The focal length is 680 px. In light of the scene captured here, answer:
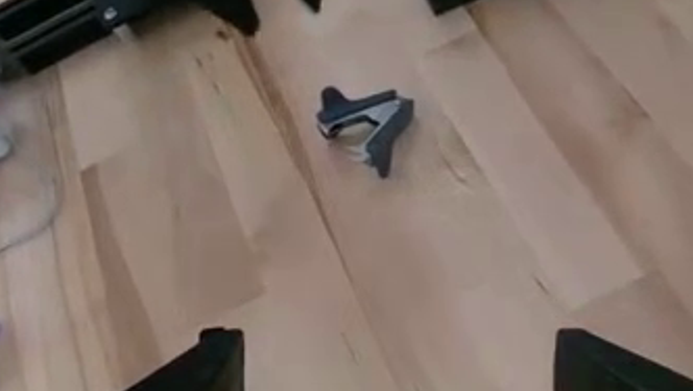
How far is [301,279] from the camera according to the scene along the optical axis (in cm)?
37.5

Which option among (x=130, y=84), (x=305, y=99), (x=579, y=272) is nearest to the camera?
(x=579, y=272)

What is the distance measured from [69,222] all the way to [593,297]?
0.326 m

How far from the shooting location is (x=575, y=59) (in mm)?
402

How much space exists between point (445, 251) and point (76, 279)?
23.0 cm

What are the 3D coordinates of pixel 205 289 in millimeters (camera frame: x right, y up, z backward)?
(-82, -55, -388)

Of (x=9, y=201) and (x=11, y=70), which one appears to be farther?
(x=11, y=70)

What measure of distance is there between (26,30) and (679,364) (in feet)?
1.701

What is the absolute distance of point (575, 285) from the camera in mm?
332

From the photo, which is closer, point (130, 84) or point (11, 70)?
point (130, 84)

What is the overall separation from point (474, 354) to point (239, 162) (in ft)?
0.636

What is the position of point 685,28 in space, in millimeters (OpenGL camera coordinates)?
(194, 95, -392)

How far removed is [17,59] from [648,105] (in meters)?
0.453

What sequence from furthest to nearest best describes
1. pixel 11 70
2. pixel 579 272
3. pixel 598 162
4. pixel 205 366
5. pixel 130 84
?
pixel 11 70
pixel 130 84
pixel 598 162
pixel 579 272
pixel 205 366

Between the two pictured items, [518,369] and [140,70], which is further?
[140,70]

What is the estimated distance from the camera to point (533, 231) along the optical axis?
1.158ft

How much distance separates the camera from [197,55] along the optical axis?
49.2 centimetres

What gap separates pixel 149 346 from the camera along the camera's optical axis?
37.9cm

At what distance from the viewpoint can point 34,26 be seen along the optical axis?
547 mm

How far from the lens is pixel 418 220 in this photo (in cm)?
37.4

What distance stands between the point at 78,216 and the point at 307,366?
7.83 inches

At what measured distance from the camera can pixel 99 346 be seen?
1.273 ft

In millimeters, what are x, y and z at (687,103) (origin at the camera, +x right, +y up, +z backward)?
(184, 49, -368)
